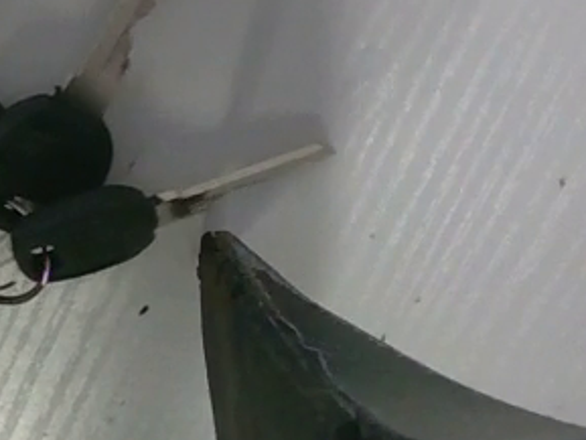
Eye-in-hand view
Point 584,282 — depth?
176 mm.
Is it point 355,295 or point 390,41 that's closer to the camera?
Point 390,41.
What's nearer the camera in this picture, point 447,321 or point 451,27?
Point 451,27.
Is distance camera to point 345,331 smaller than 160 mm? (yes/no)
Yes.
